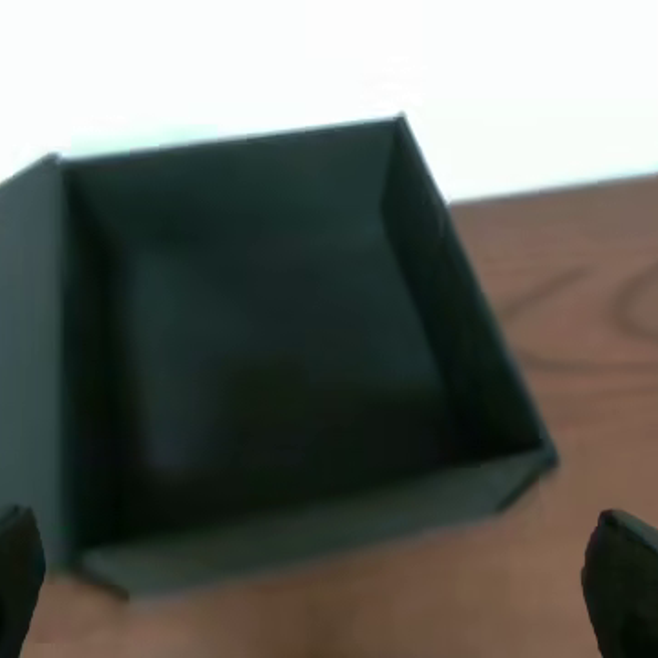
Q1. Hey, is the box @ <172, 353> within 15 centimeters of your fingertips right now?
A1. no

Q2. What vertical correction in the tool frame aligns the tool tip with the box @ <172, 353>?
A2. 8.6 centimeters down

